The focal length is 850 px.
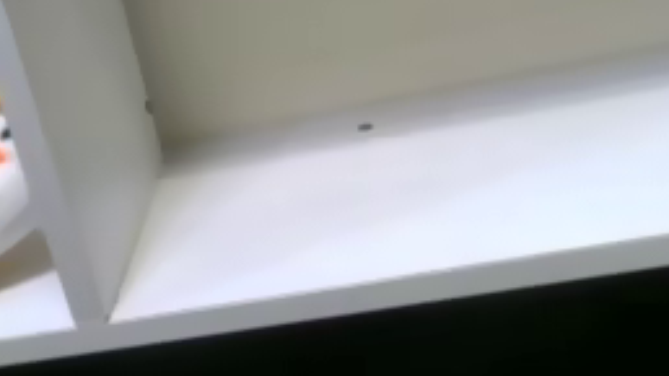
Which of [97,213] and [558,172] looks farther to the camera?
[558,172]

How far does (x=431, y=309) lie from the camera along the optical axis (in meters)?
0.410

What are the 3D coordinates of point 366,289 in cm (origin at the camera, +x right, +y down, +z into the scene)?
(1.1, 3.7, 30.9)

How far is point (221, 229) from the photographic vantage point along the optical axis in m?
0.373

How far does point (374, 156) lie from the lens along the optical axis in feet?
1.392

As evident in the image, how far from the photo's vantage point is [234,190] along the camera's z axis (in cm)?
41.3

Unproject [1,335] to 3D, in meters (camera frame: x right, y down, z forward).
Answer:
(-0.130, 0.057, 0.313)

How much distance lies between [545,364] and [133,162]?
20.9 centimetres

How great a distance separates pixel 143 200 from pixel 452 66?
0.196 m

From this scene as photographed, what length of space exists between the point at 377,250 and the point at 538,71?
0.216 meters

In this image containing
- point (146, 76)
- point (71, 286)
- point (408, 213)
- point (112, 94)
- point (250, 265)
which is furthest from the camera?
point (146, 76)

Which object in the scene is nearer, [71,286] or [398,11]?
[71,286]

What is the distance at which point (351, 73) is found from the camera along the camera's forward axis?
494mm

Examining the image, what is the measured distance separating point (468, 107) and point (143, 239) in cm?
18.9

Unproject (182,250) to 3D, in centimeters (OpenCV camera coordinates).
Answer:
(-6.5, 2.7, 35.9)

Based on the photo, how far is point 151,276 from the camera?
0.339 meters

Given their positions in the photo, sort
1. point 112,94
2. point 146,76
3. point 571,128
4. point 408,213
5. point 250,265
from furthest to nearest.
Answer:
point 146,76 > point 571,128 > point 112,94 > point 408,213 > point 250,265

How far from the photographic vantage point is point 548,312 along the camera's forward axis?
41.9 centimetres

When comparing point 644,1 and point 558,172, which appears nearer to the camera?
point 558,172

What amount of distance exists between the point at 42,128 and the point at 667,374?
0.882ft

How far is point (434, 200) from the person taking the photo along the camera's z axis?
0.365 metres

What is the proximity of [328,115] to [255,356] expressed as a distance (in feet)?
0.492

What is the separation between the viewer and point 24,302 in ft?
1.087
